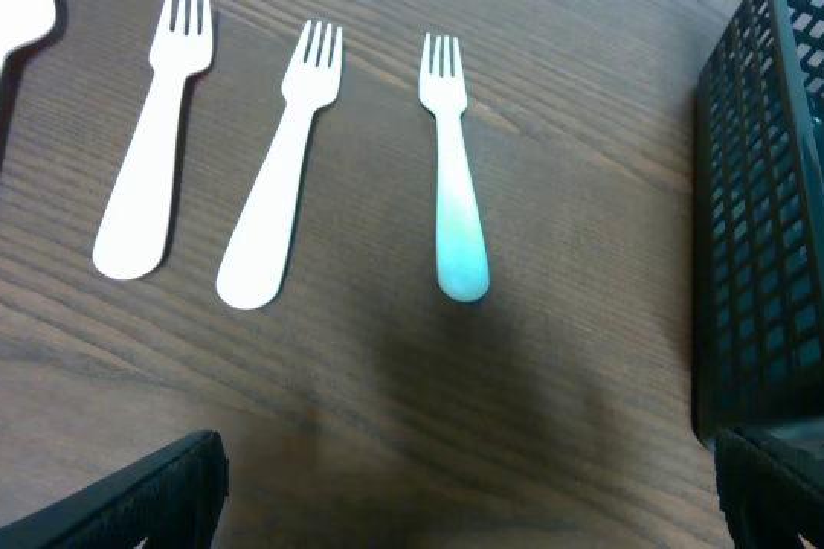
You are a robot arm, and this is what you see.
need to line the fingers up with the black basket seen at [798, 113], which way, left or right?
right

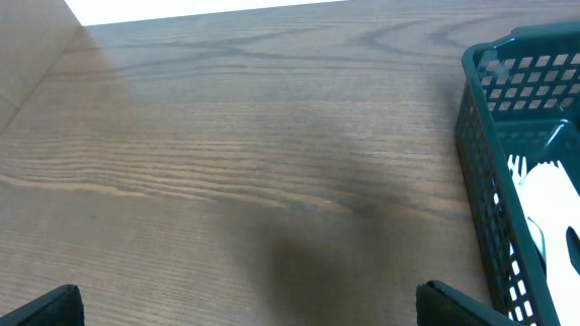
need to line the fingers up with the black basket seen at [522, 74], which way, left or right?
right

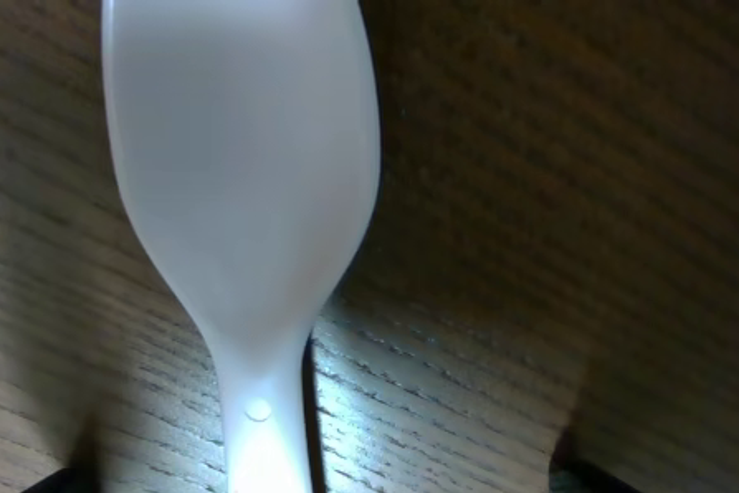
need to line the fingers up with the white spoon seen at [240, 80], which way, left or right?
left

